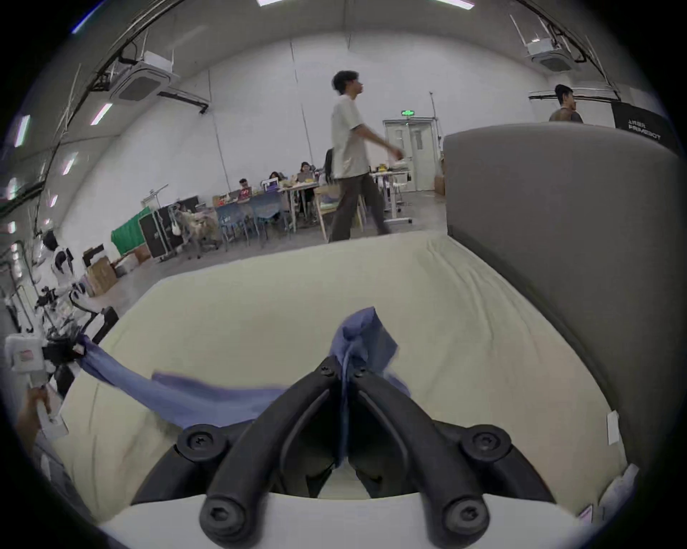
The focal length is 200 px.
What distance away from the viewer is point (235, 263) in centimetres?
110.7

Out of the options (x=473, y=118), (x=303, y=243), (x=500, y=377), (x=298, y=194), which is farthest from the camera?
(x=473, y=118)

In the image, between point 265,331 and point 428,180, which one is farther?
point 428,180

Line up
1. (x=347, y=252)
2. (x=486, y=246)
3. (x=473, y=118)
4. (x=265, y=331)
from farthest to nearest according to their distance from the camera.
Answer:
(x=473, y=118) > (x=347, y=252) > (x=486, y=246) > (x=265, y=331)

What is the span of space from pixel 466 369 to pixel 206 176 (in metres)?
7.121

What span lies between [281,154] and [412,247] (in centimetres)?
545.5

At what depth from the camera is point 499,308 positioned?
1.504ft

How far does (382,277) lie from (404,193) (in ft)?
18.392

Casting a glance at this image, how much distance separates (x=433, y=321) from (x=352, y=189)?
1480 mm

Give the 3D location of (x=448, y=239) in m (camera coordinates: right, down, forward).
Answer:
(0.516, -0.173, 0.905)

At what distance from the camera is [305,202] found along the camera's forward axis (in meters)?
3.810

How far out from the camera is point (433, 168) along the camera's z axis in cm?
528.7

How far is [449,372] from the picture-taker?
1.137 feet

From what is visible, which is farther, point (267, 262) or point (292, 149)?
point (292, 149)

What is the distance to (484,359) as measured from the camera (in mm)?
345

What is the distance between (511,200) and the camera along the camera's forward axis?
468 millimetres

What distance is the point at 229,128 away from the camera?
4.260 metres

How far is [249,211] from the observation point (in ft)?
10.746

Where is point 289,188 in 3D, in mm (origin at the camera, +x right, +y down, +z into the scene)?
(-865, -1377, 3004)

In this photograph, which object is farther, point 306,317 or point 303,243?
point 303,243

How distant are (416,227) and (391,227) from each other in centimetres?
36.9

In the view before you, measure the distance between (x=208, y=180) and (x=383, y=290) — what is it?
6.766m

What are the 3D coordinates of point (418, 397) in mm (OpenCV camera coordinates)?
(139, 227, 318)
